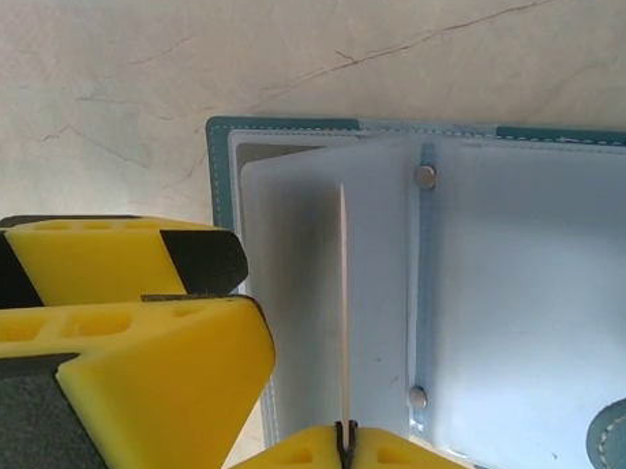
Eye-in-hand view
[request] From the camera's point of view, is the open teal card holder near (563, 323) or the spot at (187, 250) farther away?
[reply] spot at (187, 250)
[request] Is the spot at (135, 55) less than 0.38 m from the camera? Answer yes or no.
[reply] yes
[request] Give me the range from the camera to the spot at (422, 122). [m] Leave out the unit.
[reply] 0.151
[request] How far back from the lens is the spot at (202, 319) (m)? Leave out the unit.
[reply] 0.091
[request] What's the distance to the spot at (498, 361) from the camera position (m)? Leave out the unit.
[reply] 0.146
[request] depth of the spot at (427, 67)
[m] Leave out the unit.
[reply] 0.146
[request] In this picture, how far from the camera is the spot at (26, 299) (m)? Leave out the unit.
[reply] 0.150
